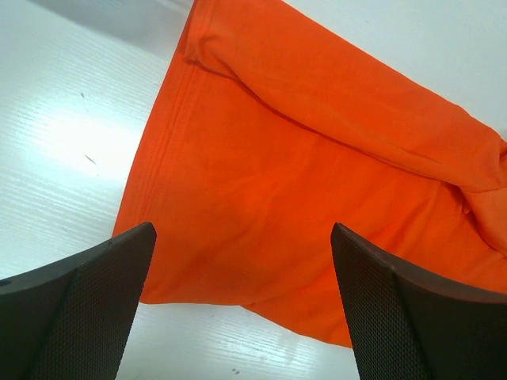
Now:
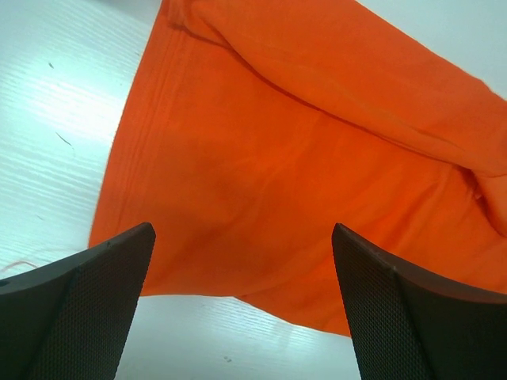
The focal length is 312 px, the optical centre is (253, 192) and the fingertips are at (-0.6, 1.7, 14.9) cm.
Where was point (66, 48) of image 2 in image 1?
[95, 80]
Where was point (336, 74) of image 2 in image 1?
[330, 101]
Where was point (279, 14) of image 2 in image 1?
[279, 51]
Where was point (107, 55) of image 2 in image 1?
[131, 86]
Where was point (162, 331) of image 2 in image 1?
[173, 342]
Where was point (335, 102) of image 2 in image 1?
[331, 126]
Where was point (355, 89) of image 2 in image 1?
[348, 114]
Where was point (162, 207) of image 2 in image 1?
[175, 221]
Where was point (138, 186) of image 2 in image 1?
[154, 201]
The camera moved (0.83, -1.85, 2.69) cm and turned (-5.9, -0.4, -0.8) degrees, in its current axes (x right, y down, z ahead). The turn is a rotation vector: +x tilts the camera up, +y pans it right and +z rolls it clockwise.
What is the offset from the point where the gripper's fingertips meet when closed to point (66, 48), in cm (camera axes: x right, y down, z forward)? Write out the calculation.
Match in image 1: (95, 80)
Lens distortion: small
Without the rotation = (95, 80) rotated by (5.9, 0.4, 0.8) degrees = (93, 40)
Parallax in x = 93 − 66 = 27 px
Pixels from centre = 93 − 253 = -160 px
Depth = (focal length × move right − pixels from centre × move ahead) ÷ parallax = (312 × 0.83 − (-160) × 2.69) ÷ 27 = (258.96 − (-430.4)) ÷ 27 = 689.36 ÷ 27 = 25.5 cm
Right of the camera ≈ -15.5 cm
Down from the camera ≈ -12.0 cm
Offset = (right, down, depth) − fingertips = (-15.5, -12.0, 25.5) − (-0.6, 1.7, 14.9) = (-14.9, -13.7, 10.6) cm
Between the fingers? no
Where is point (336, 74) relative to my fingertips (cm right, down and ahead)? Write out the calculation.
Match in image 1: (330, 101)
Lens distortion: small
Without the rotation = (330, 101) rotated by (5.9, 0.4, 0.8) degrees = (337, 66)
Parallax in y = 66 − 74 = -8 px, too small to triangulate
Depth ≈ 30.5 cm
Right of the camera ≈ 8.1 cm
Down from the camera ≈ -11.7 cm
Offset = (right, down, depth) − fingertips = (8.1, -11.7, 30.5) − (-0.6, 1.7, 14.9) = (8.7, -13.4, 15.6) cm
Between the fingers? no
